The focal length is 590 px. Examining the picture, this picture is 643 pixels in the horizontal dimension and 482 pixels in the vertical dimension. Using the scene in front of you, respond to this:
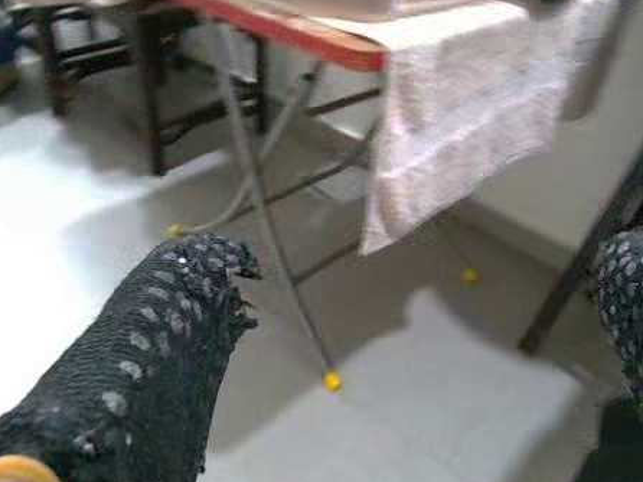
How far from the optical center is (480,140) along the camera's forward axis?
69.1cm

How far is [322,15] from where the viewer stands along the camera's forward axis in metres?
0.543

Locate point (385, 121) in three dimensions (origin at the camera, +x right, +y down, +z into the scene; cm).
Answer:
(6.0, -10.9, 53.5)

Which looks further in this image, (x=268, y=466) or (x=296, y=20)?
(x=268, y=466)

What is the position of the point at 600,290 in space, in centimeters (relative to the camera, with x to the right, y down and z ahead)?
(4.8, 0.9, 9.8)

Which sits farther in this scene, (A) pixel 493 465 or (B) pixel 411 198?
(A) pixel 493 465

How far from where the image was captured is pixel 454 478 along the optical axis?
3.198 ft

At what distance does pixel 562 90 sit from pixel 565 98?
7.4 centimetres

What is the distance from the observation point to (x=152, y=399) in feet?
0.230

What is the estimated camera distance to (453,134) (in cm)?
63.6

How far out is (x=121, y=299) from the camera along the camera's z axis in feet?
0.256

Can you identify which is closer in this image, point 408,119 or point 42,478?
point 42,478

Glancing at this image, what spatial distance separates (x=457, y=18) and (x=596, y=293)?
533 mm

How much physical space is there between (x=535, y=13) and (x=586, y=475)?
1.564 feet

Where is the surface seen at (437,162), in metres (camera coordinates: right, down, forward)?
(0.128, -0.086, 0.638)

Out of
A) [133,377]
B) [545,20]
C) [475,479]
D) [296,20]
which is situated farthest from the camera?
[475,479]

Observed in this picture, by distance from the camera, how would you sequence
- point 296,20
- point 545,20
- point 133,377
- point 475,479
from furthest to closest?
1. point 475,479
2. point 545,20
3. point 296,20
4. point 133,377

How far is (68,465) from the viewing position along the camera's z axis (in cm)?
7.8

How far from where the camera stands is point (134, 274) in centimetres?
8.4

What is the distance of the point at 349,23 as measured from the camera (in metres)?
0.529

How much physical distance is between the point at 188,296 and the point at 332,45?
0.450 m

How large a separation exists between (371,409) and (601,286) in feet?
3.328

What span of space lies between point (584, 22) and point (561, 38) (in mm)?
61
